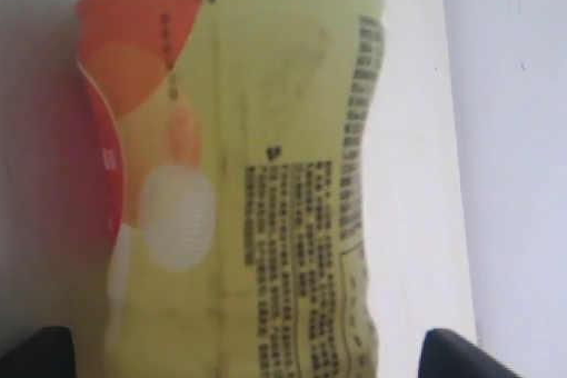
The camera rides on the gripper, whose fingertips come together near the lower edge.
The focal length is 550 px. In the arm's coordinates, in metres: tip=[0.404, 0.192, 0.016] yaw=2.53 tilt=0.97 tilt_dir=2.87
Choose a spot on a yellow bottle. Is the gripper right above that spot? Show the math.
Yellow bottle: pixel (248, 249)
Where the gripper would land: (251, 369)
Gap right in the picture ≈ -0.016 m
Gap up in the picture ≈ 0.029 m
Picture right, in the arm's axes = (cos(yaw), sin(yaw)) = (cos(2.53), sin(2.53)) = (-0.819, 0.574)
Picture up, in the arm's axes = (-sin(yaw), cos(yaw)) = (-0.574, -0.819)
Move = gap right · picture right + gap up · picture up = -0.016 · (-0.819, 0.574) + 0.029 · (-0.574, -0.819) = (-0.004, -0.033) m
New position = tip + move = (0.404, 0.192) + (-0.004, -0.033) = (0.400, 0.159) m
Length of the move = √((-0.004)² + (-0.033)²) = 0.033 m
Lined up (within 0.02 m)? 0.033 ≥ 0.02, so no
